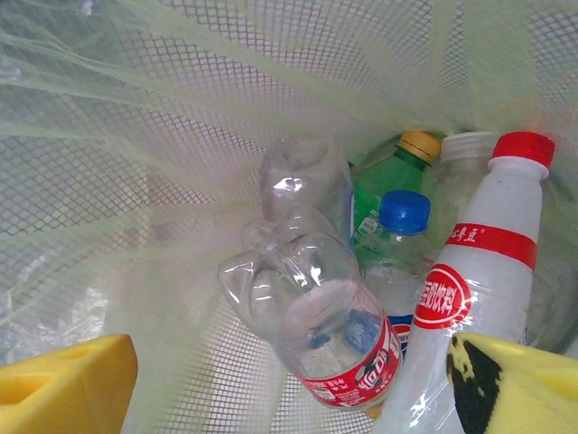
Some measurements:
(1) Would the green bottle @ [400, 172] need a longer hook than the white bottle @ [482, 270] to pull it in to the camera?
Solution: yes
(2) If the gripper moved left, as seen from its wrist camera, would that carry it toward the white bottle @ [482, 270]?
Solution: no
